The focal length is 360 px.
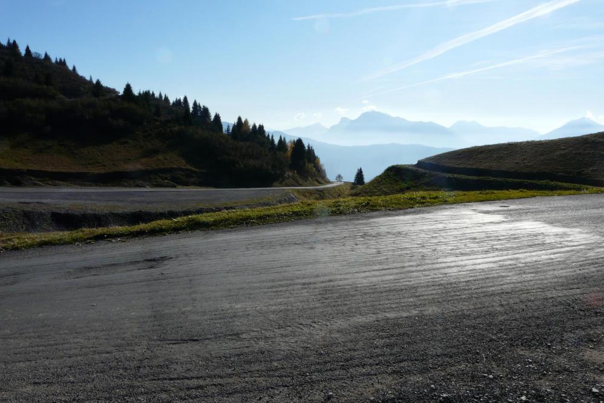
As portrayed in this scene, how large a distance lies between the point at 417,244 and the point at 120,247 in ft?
29.5

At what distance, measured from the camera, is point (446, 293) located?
5953 millimetres

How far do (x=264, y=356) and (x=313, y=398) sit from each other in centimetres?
95

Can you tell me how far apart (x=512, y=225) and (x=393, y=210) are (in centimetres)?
494

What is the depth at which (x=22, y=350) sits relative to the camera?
5004 millimetres

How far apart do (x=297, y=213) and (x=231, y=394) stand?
11.3 metres

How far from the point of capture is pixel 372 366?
4.08 m

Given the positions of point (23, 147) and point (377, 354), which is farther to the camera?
point (23, 147)

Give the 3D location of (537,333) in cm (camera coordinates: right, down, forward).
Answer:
(301, 168, 459)

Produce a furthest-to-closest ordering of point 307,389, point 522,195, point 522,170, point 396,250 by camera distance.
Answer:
point 522,170, point 522,195, point 396,250, point 307,389

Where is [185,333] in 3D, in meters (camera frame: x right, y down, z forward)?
(-1.66, 1.89, 5.13)

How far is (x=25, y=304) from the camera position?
6.81 m

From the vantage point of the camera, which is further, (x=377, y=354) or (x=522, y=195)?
(x=522, y=195)

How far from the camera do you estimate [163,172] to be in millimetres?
63812

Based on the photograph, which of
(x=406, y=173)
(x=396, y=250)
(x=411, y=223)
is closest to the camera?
(x=396, y=250)

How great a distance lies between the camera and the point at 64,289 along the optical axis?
24.6ft

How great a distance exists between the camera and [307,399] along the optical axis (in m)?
3.66

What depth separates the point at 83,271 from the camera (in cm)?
883

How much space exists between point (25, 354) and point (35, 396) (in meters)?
1.20

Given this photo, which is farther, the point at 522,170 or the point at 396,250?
the point at 522,170

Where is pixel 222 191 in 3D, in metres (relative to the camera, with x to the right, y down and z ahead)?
(-9.48, -1.19, 42.75)

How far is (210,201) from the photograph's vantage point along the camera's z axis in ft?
104

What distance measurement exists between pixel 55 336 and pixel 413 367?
5108 millimetres
